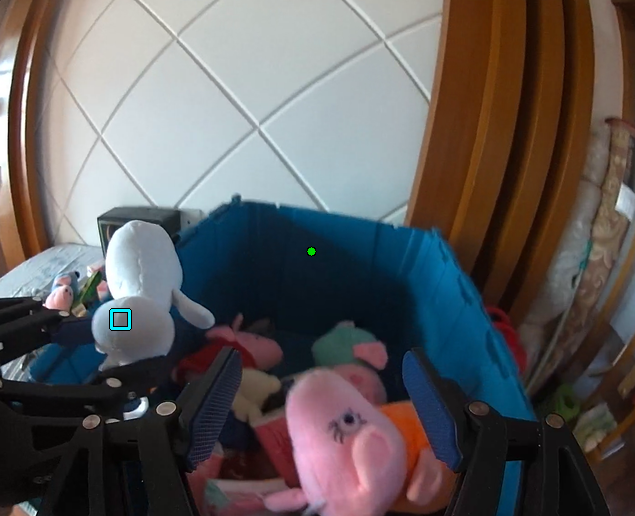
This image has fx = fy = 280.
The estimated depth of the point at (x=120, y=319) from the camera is 4.6 inches.
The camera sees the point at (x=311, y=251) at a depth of 21.8 inches.
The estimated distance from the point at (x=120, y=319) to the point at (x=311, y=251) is 17.6 inches.
